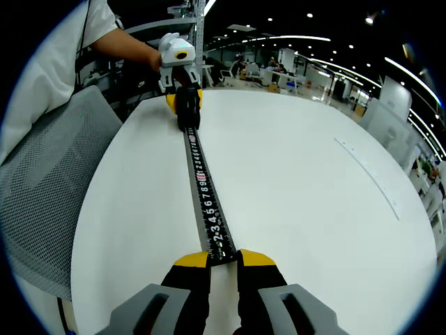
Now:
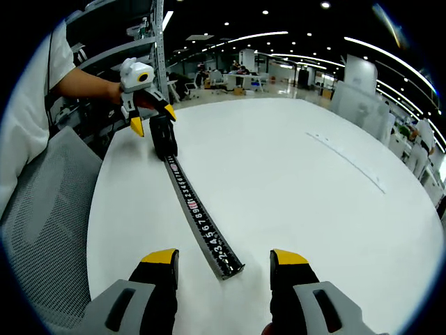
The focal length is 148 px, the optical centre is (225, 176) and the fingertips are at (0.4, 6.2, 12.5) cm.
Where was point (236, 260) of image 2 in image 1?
[232, 246]
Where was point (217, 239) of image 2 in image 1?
[217, 217]
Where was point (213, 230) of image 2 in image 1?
[215, 208]
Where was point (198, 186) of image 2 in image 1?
[212, 161]
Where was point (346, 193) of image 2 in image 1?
[362, 208]
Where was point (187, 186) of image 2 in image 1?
[200, 158]
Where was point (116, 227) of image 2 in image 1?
[119, 187]
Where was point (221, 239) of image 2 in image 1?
[222, 219]
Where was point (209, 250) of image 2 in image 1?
[205, 227]
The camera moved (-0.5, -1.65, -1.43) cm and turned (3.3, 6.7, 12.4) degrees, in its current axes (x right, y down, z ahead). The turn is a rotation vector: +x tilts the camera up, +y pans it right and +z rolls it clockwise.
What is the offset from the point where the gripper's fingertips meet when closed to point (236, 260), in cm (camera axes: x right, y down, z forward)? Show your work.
Same point in image 1: (232, 246)
Lens distortion: too large to triangulate
Estimated depth ≈ 13.2 cm
Right of the camera ≈ 1.1 cm
Down from the camera ≈ 8.4 cm
From the fingertips = (right, down, depth) - fingertips = (1.1, 8.4, 13.2) - (0.4, 6.2, 12.5) = (0.7, 2.2, 0.7) cm
Between the fingers? no
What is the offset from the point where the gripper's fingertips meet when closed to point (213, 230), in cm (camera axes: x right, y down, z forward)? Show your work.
Same point in image 1: (215, 208)
Lens distortion: small
Without the rotation = (215, 208) rotated by (-3.3, -6.7, -12.4) degrees = (206, 221)
Parallax in y = 221 - 230 = -9 px, too small to triangulate
Estimated depth ≈ 16.3 cm
Right of the camera ≈ -1.4 cm
Down from the camera ≈ 6.2 cm
From the fingertips = (right, down, depth) - fingertips = (-1.4, 6.2, 16.3) - (0.4, 6.2, 12.5) = (-1.8, 0.0, 3.8) cm
Between the fingers? no
